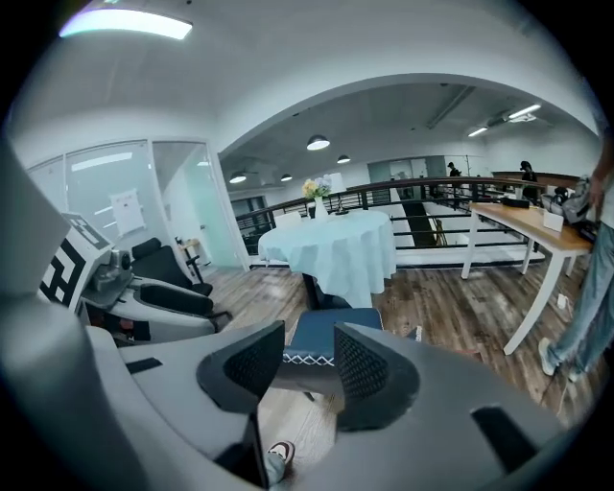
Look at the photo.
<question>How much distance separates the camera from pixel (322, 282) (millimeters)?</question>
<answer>724</answer>
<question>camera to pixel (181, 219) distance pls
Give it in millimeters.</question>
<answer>2816</answer>
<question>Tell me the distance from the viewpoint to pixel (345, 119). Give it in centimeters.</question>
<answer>338.1</answer>
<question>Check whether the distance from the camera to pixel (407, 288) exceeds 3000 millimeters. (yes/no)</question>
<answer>no</answer>
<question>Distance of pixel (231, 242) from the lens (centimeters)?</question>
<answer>232.0</answer>
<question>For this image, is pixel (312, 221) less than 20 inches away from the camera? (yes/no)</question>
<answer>no</answer>
